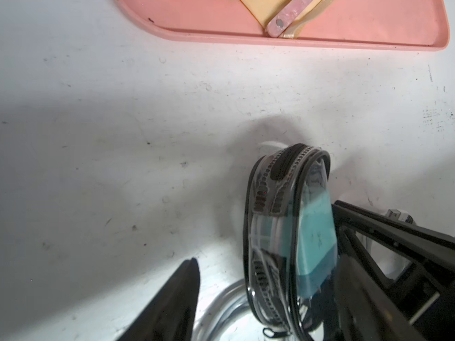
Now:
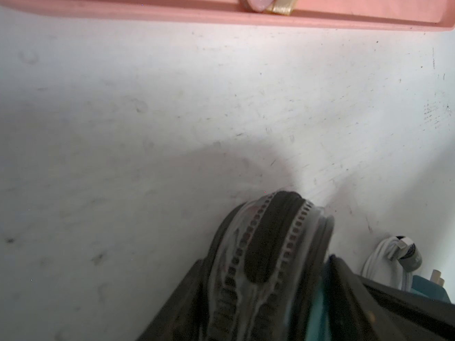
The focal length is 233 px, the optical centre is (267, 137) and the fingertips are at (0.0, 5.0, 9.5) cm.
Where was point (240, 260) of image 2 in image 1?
[268, 173]
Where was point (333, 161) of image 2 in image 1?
[333, 140]
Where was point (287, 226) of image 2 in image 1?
[296, 156]
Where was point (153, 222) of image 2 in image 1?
[212, 151]
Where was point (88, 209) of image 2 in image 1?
[181, 136]
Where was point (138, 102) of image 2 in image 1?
[207, 85]
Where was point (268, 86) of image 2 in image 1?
[281, 83]
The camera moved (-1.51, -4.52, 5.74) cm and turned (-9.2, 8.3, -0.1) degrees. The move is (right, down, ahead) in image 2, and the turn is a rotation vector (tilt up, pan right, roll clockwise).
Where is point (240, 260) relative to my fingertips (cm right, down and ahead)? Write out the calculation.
Same point in image 1: (268, 173)
Lens distortion: small
Without the rotation = (268, 173) rotated by (9.2, -8.3, 0.1) degrees = (234, 135)
Shift in y = 135 - 260 = -125 px
Pixels from centre = 135 - 137 = -2 px
Depth = (focal length * move down - pixels from centre * move ahead) / shift = (233 * (-4.52) - (-2) * 5.74) / (-125) = (-1053.16 - (-11.48)) / (-125) = -1041.68 / (-125) = 8.3 cm
Right of the camera ≈ -0.9 cm
Down from the camera ≈ 4.1 cm
From the fingertips = (right, down, depth) - fingertips = (-0.9, 4.1, 8.3) - (0.0, 5.0, 9.5) = (-0.9, -0.9, -1.2) cm
Between the fingers? maybe
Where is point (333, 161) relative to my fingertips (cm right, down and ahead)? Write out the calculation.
Same point in image 1: (333, 140)
Lens distortion: small
Without the rotation = (333, 140) rotated by (9.2, -8.3, 0.1) degrees = (298, 103)
Shift in y = 103 - 161 = -58 px
Pixels from centre = 103 - 137 = -34 px
Depth = (focal length * move down - pixels from centre * move ahead) / shift = (233 * (-4.52) - (-34) * 5.74) / (-58) = (-1053.16 - (-195.16)) / (-58) = -858 / (-58) = 14.8 cm
Right of the camera = (x - centre x) * depth / focal length = (333 - 267) * 14.8 / 233 = 4.2 cm
Down from the camera = (y - centre y) * depth / focal length = (161 - 137) * 14.8 / 233 = 1.5 cm
From the fingertips = (right, down, depth) - fingertips = (4.2, 1.5, 14.8) - (0.0, 5.0, 9.5) = (4.2, -3.5, 5.3) cm
Between the fingers? no
